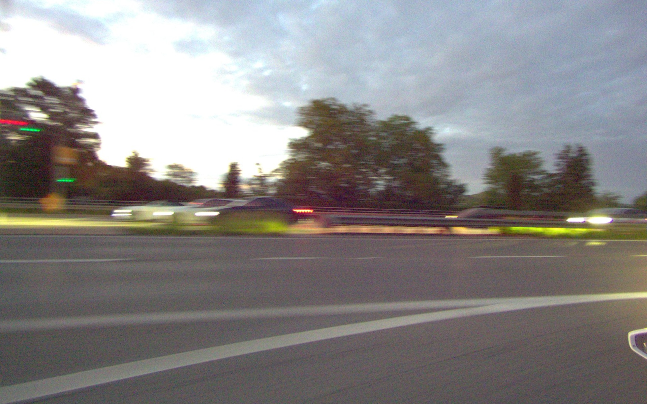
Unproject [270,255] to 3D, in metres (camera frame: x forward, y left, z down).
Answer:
(7.96, 1.34, 1.18)

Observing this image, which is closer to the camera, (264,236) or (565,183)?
(264,236)

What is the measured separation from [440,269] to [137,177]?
37.2m

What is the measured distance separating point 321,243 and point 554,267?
237 inches

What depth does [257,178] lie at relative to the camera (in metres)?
39.9

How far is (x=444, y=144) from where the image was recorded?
129ft

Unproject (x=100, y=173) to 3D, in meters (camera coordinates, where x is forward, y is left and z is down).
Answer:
(30.54, 20.77, -2.76)

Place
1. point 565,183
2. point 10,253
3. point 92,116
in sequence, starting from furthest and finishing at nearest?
point 565,183 > point 92,116 > point 10,253

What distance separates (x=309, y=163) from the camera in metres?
32.1

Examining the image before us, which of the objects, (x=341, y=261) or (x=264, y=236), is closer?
(x=341, y=261)

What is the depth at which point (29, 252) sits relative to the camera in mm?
7332

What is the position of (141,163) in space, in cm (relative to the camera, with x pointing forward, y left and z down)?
(3764, 2097, -453)

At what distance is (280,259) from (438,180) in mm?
34158

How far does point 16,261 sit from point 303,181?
1158 inches

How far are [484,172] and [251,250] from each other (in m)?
52.7

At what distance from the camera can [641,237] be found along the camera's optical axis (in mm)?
15754

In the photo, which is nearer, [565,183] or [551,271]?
[551,271]

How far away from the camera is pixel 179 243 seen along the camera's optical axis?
910 centimetres

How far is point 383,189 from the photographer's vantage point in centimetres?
4926

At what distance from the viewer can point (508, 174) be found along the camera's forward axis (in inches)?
1946

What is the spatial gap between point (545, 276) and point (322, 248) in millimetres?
5262

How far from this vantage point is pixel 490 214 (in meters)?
15.0

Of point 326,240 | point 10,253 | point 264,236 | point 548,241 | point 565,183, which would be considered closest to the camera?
point 10,253
